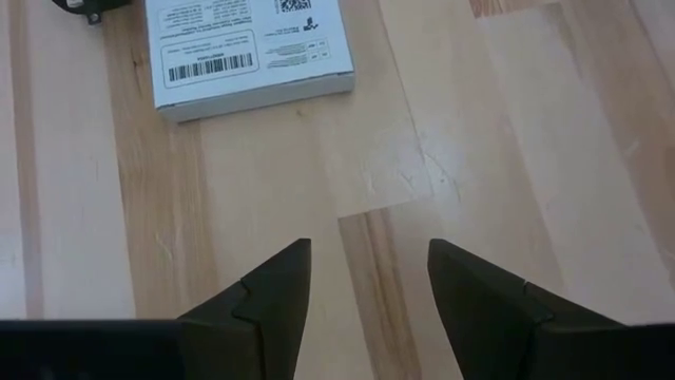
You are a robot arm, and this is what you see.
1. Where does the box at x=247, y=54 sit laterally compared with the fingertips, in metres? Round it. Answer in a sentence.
The off-center distance of the box at x=247, y=54 from the gripper centerline is 0.05 metres to the left.
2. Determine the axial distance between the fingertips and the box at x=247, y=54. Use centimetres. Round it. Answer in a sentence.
The along-axis distance from the fingertips to the box at x=247, y=54 works out to 6 centimetres.
